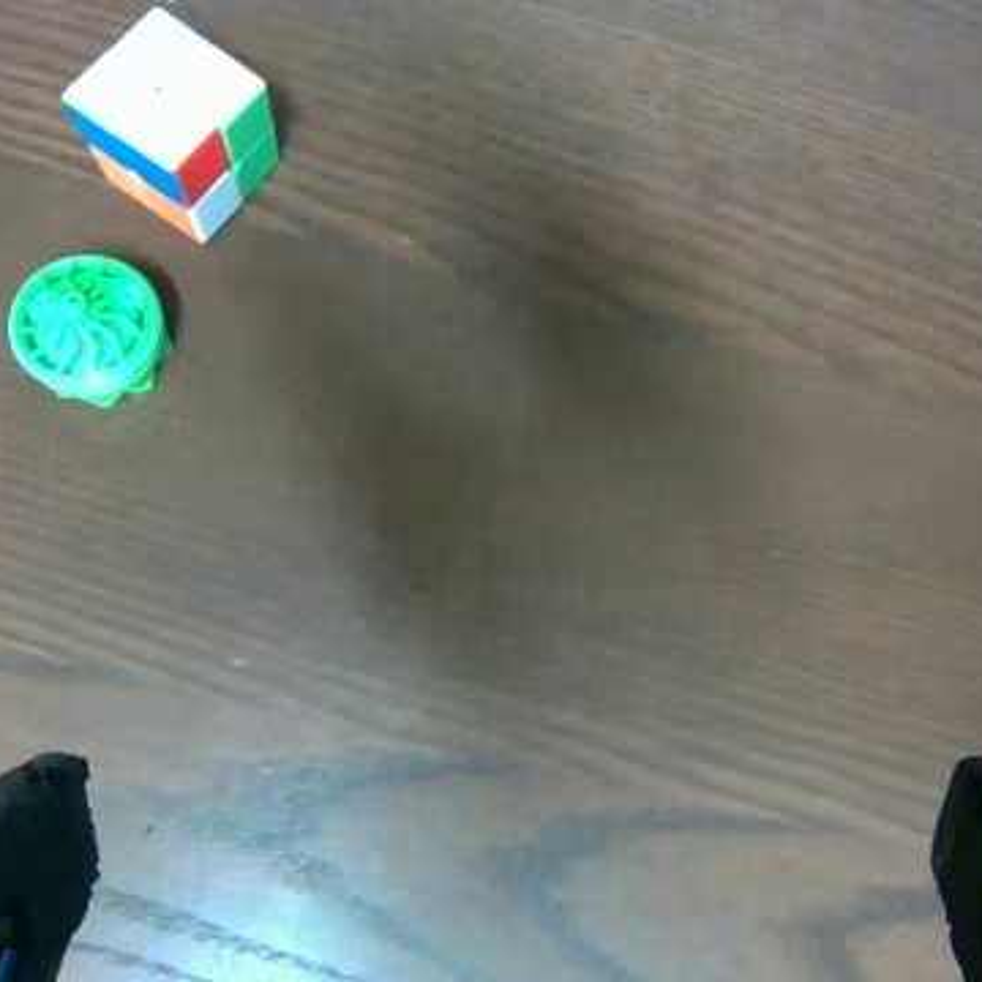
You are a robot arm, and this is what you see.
A scanner reads this picture one horizontal line at a time, beginning with the bottom line. Which of the green round toy or the colourful cube at <165, 105> does it reach first?
the green round toy
If the image were mirrored left to right before planning, on which side, right or left, would the green round toy appear?
right
Would the colourful cube at <165, 105> sit on the left once the photo is rotated through 180 degrees?
no
